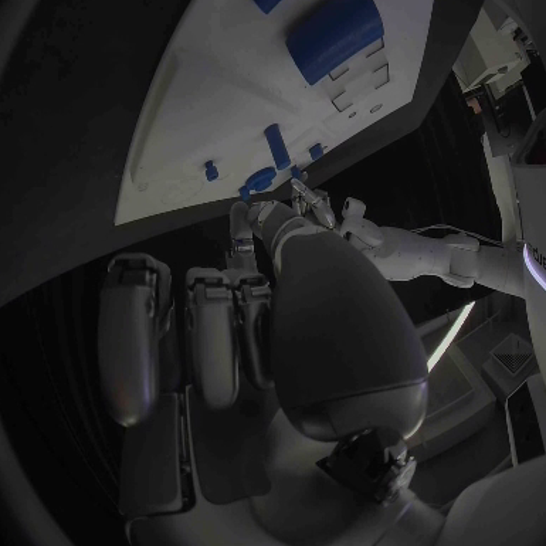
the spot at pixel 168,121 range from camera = 4.2 in
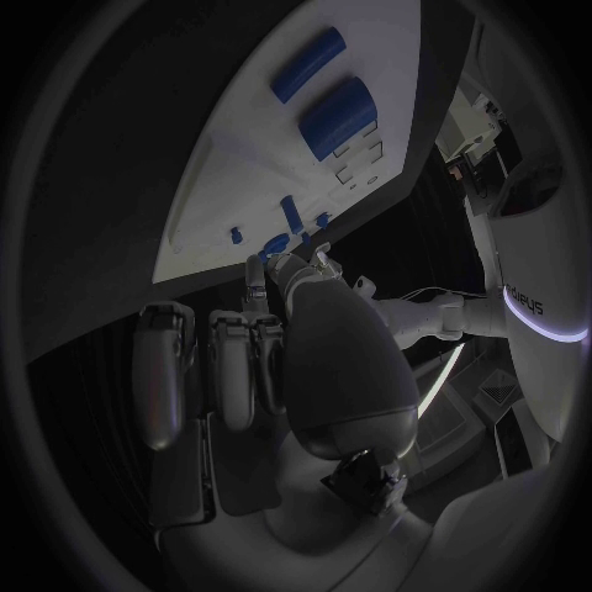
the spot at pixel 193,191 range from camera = 4.5 in
